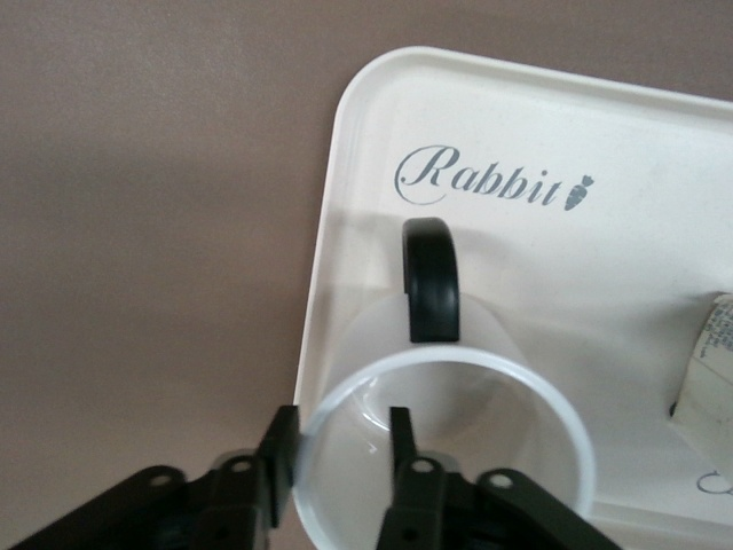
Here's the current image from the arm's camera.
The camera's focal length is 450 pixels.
Compute the depth of the cup @ (448, 429) in camera coordinates. Answer in mm.
Close to 220mm.
Work out how far the point at (242, 148) is from the camera's viewpoint. Answer in mm.
Maybe 203mm.
How far is the point at (197, 36) from where the picture was taken (mm)?
It's about 192mm away.
